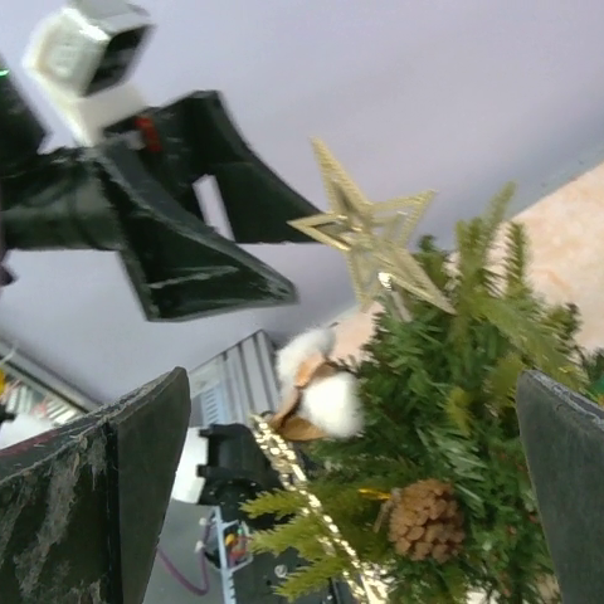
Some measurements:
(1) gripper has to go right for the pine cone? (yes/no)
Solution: Yes
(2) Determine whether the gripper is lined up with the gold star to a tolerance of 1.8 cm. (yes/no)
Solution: No
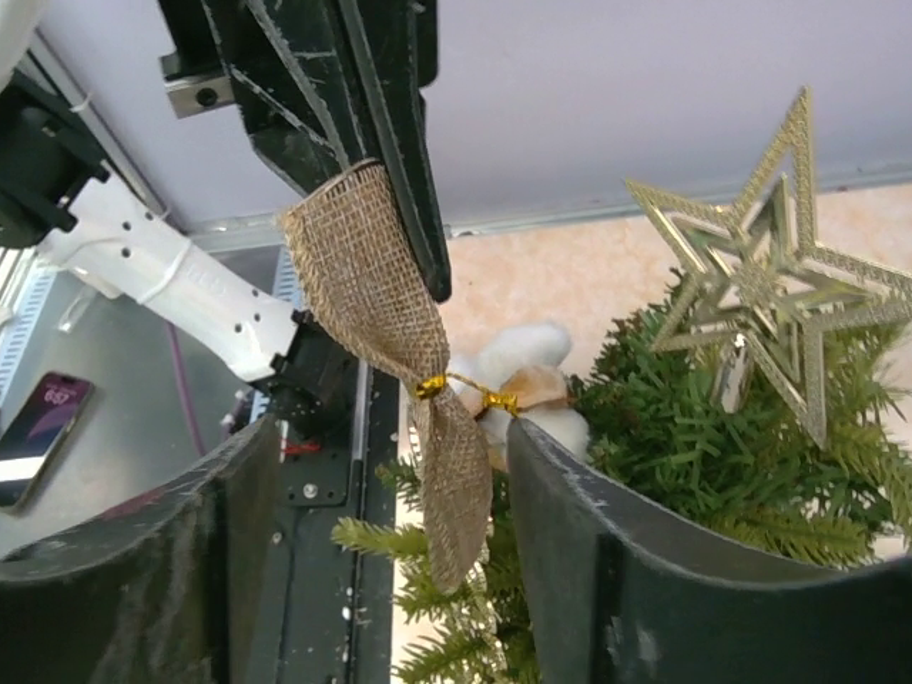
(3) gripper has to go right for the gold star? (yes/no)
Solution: Yes
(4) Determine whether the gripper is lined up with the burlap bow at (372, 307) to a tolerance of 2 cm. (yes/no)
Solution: No
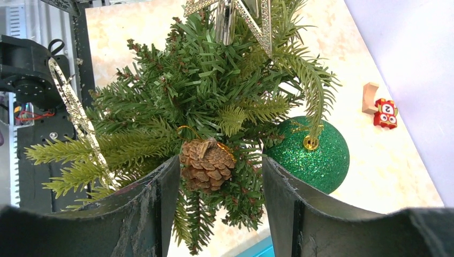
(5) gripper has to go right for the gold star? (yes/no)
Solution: Yes
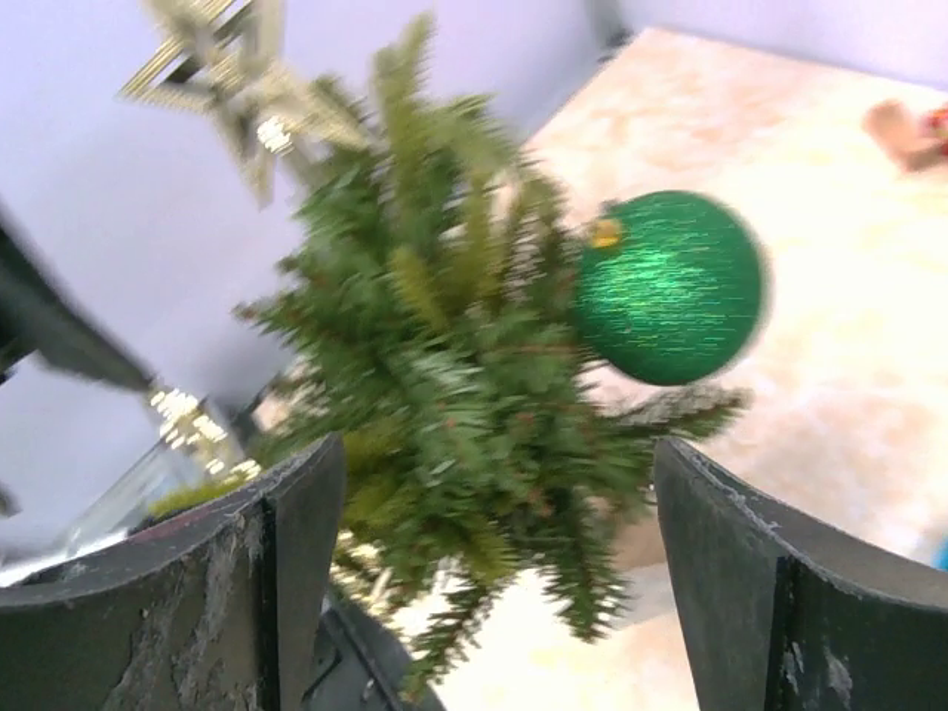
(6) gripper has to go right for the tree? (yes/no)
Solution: No
